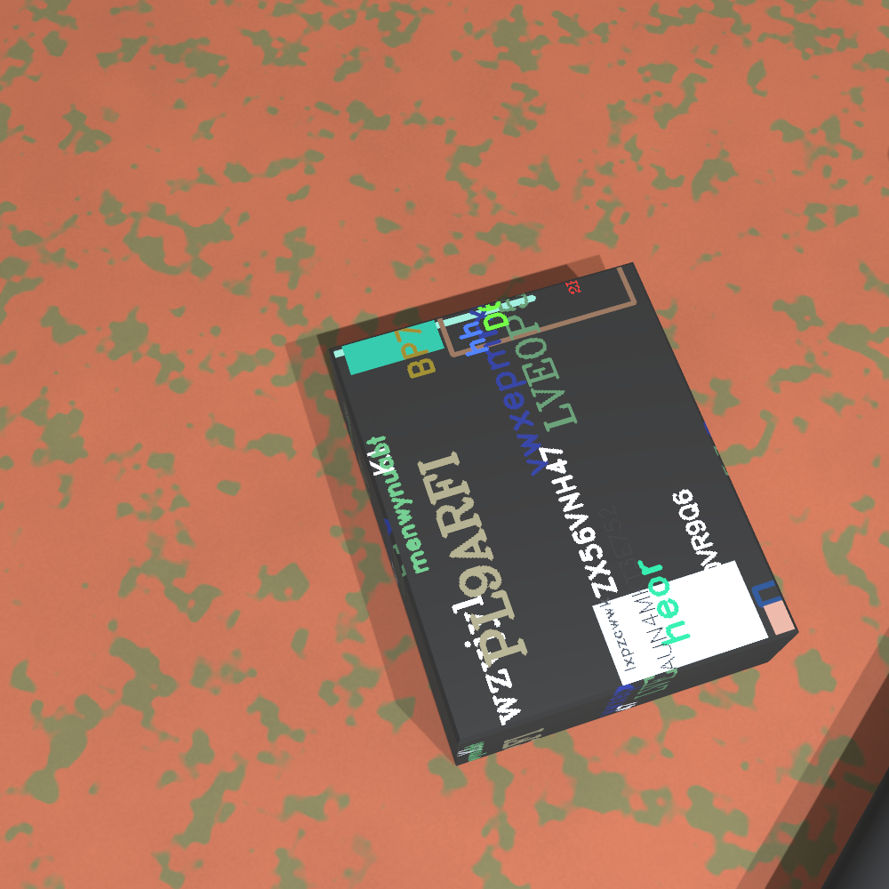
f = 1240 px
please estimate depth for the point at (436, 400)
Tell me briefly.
It's roughly 0.267 metres from the lens.

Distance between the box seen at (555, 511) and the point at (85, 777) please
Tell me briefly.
I get 0.114 metres.

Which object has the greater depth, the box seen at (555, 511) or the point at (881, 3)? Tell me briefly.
The point at (881, 3) lies farther out.

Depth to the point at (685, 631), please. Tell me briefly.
Somewhere near 0.247 metres.

